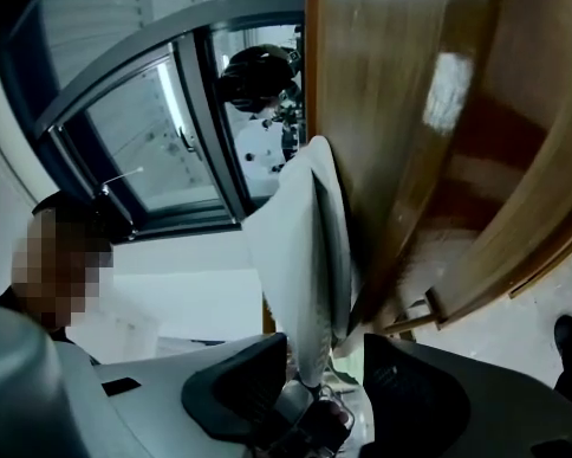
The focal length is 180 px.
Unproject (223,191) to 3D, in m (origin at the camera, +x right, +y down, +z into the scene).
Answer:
(-0.308, -0.188, 0.886)

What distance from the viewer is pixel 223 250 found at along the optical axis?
92.9 cm

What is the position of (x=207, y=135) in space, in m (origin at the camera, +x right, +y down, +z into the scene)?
(-0.320, -0.371, 0.676)

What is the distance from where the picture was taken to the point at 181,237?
1028 millimetres

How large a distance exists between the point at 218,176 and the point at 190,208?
38.7cm

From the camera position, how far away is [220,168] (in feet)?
2.638

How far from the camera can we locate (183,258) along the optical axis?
3.050 ft

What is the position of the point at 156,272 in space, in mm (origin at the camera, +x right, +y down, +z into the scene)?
(-724, 220, 897)

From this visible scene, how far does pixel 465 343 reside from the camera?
43.7 centimetres

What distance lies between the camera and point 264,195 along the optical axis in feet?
3.727

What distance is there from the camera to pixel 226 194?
906mm

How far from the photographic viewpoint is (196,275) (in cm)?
86.1

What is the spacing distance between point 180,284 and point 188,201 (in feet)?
1.572

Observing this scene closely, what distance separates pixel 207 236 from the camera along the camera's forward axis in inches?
39.53
